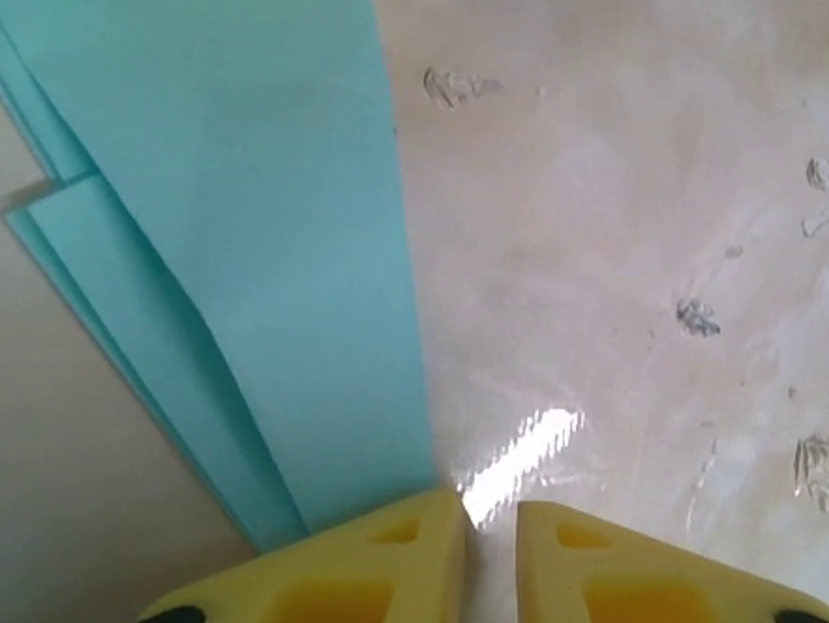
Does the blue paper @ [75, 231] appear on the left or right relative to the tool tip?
Left.
